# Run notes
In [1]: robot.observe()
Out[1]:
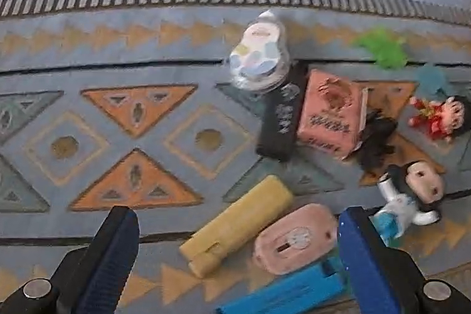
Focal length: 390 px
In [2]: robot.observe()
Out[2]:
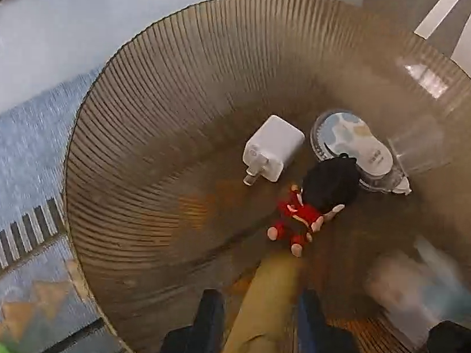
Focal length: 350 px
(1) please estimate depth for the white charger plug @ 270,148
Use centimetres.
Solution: 20.9
